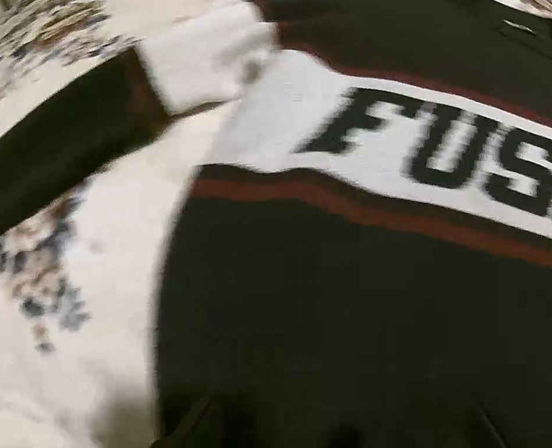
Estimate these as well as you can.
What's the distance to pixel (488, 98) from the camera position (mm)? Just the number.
260

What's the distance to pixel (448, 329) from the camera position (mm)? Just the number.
178

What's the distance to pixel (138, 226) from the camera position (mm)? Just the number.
257

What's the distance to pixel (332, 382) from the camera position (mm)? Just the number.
175

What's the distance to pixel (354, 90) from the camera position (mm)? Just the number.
277

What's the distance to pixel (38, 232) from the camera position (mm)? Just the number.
275

